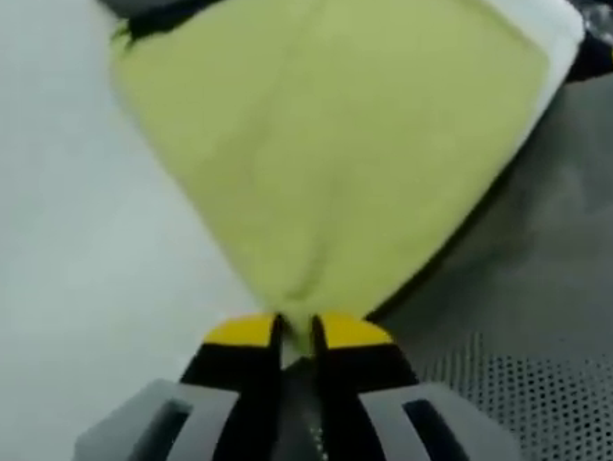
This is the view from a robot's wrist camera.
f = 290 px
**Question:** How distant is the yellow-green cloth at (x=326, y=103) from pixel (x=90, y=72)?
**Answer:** 17 cm

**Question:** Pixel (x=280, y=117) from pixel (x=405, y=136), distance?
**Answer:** 7 cm

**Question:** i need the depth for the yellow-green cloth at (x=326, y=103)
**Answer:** 15 cm

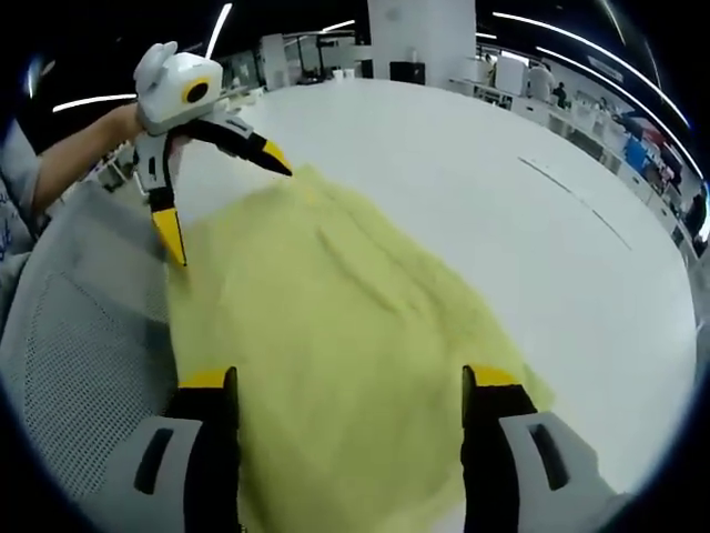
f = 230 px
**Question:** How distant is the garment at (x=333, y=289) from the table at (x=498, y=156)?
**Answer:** 39 cm

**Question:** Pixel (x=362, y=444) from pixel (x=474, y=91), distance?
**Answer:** 327 cm

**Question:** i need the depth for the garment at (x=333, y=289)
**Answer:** 17 cm

